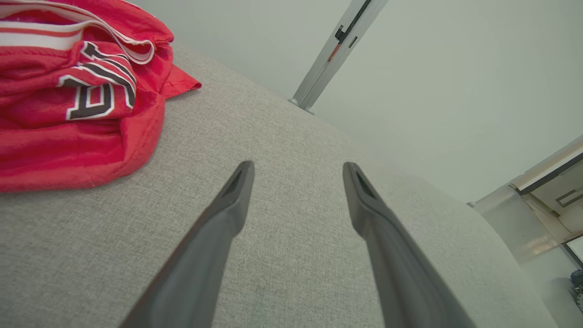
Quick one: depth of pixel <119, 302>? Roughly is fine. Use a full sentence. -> Pixel <119, 302> is at a depth of 13 centimetres.
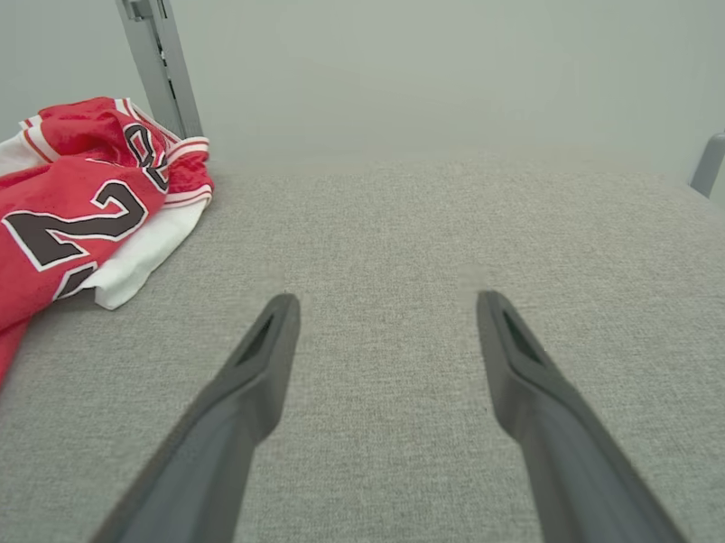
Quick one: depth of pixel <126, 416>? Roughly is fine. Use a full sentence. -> Pixel <126, 416> is at a depth of 21 centimetres.
